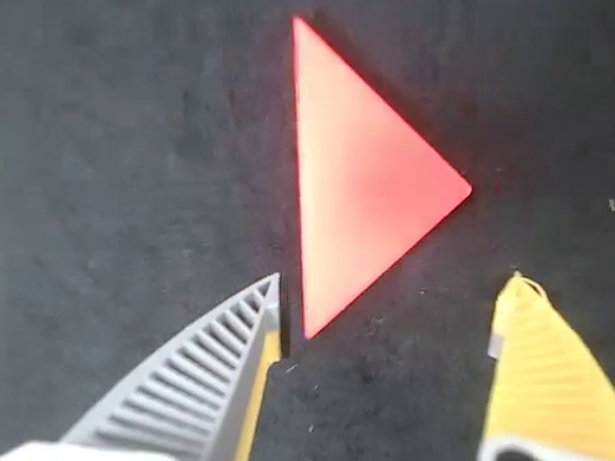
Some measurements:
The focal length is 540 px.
What's the camera's distance to pixel (x=110, y=348)? A rough figure will do. -> 184 millimetres
whats closer to the camera the red triangle located at (x=361, y=180) or pixel (x=90, y=366) -> the red triangle located at (x=361, y=180)
How far away from the viewer does pixel (x=136, y=99) sit? A rough figure will do. -> 160 millimetres
